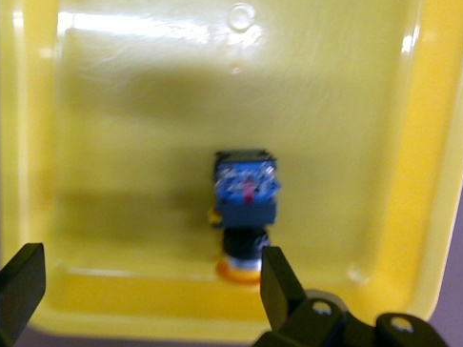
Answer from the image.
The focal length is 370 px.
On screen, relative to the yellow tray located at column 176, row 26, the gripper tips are lower.
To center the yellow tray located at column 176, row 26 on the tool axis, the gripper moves 0.9 centimetres right and 10.9 centimetres up.
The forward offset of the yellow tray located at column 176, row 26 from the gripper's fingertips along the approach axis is 6.9 centimetres.
